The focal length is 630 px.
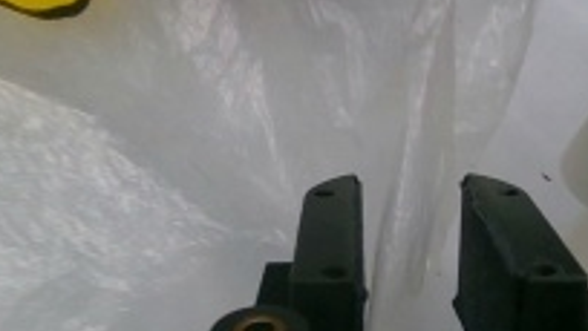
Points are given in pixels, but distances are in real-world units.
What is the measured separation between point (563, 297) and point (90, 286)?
0.118 m

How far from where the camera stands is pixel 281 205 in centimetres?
17.1

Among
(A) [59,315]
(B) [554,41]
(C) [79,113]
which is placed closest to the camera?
(A) [59,315]

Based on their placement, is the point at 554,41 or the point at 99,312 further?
the point at 554,41

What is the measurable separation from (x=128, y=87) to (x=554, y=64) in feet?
0.494

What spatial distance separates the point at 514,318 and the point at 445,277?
0.094m

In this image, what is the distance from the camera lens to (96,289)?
0.156m

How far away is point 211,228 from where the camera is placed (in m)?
0.167

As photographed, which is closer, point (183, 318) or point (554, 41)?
point (183, 318)

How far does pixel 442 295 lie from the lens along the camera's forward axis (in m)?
0.163

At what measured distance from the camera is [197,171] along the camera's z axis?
17.6 centimetres

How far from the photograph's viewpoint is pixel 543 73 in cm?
22.2

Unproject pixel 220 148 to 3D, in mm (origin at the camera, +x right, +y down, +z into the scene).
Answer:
(-20, -5, 180)

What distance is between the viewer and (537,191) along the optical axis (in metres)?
0.189

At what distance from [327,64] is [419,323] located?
85mm

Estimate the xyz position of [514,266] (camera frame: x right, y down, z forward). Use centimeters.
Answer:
(2.7, 1.3, 7.5)

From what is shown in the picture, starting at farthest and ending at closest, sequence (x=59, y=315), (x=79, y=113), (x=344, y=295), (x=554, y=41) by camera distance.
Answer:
1. (x=554, y=41)
2. (x=79, y=113)
3. (x=59, y=315)
4. (x=344, y=295)

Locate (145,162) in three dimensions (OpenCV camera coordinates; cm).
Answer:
(-4.0, -0.1, 17.6)

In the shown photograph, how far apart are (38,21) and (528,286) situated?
0.178 meters

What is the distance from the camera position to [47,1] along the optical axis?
205mm

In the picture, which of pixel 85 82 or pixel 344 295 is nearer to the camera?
pixel 344 295

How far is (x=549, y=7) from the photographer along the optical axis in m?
0.247

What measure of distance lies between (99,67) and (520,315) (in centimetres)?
15.4
